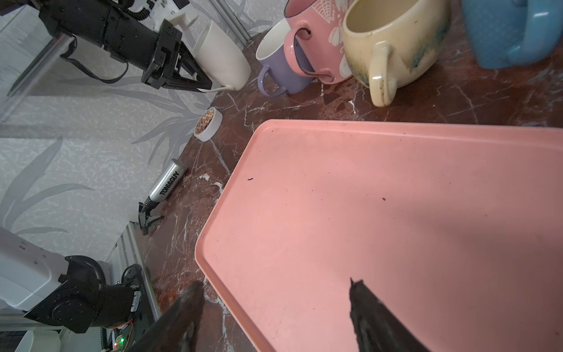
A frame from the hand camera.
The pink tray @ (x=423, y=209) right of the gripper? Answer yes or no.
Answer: Yes.
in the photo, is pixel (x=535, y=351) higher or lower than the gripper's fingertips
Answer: In the photo, pixel (x=535, y=351) appears lower than the gripper's fingertips.
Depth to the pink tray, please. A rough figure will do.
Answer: As far as I can tell, the pink tray is 18 centimetres from the camera.
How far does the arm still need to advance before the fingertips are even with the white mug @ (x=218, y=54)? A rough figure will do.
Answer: The forward distance from the fingertips along the gripper's axis to the white mug @ (x=218, y=54) is 35 centimetres.
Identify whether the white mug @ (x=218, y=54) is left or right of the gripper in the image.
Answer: Compared with the jaws, the white mug @ (x=218, y=54) is off to the left.
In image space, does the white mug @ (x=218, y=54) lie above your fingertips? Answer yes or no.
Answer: Yes.
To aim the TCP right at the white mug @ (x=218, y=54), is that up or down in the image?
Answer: To line up on the white mug @ (x=218, y=54), the camera view shows the gripper should go up.
